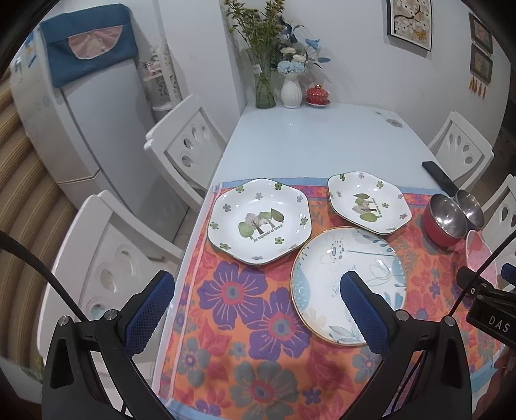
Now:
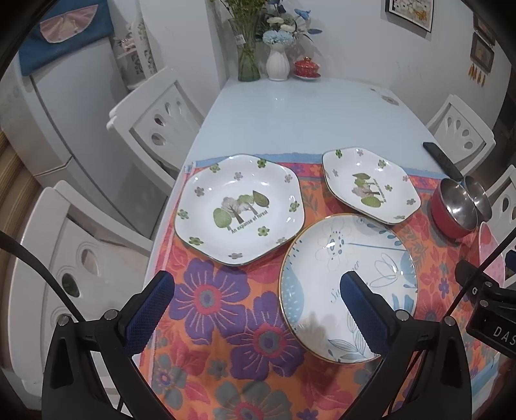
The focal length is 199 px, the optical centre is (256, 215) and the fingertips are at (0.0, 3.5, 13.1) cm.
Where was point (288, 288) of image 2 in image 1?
[297, 283]
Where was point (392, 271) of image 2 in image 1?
[385, 273]
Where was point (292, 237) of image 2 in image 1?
[301, 244]
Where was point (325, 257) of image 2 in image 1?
[328, 261]
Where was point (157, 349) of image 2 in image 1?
[186, 333]
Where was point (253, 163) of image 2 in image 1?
[271, 186]
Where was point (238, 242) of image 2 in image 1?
[259, 248]
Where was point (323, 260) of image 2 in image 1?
[326, 263]
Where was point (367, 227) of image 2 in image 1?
[363, 238]
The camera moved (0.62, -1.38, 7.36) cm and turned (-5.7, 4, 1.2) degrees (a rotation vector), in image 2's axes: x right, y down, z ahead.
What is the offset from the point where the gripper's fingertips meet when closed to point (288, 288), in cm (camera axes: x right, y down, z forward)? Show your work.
Same point in image 1: (297, 283)
Lens distortion: small
With the camera's turn undone = (297, 283) rotated by (5.7, -4, -1.2) degrees = (283, 260)
Shift in y = 260 - 288 = -28 px
Pixels from centre = 260 - 215 = 45 px
Depth = (focal length × move down - pixels from centre × move ahead) / shift = (199 × (-1.38) - 45 × 7.36) / (-28) = (-274.62 - 331.2) / (-28) = -605.82 / (-28) = 21.6 cm
Right of the camera ≈ 3.7 cm
Down from the camera ≈ 8.4 cm
From the fingertips = (right, down, depth) - fingertips = (3.7, 8.4, 21.6) - (0.0, 3.5, 13.1) = (3.7, 4.9, 8.5) cm
Would closing now pinch that exact spot? no
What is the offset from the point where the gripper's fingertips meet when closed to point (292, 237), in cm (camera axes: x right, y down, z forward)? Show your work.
Same point in image 1: (301, 244)
Lens distortion: small
With the camera's turn undone = (301, 244) rotated by (5.7, -4, -1.2) degrees = (287, 223)
Shift in y = 223 - 237 = -14 px
Pixels from centre = 223 - 215 = 8 px
Depth = (focal length × move down - pixels from centre × move ahead) / shift = (199 × (-1.38) - 8 × 7.36) / (-14) = (-274.62 - 58.88) / (-14) = -333.5 / (-14) = 23.8 cm
Right of the camera = (x - centre x) × depth / focal length = (292 - 256) × 23.8 / 199 = 4.3 cm
Down from the camera = (y - centre y) × depth / focal length = (237 - 215) × 23.8 / 199 = 2.6 cm
From the fingertips = (right, down, depth) - fingertips = (4.3, 2.6, 23.8) - (0.0, 3.5, 13.1) = (4.3, -0.9, 10.7) cm
Would closing now pinch that exact spot? no
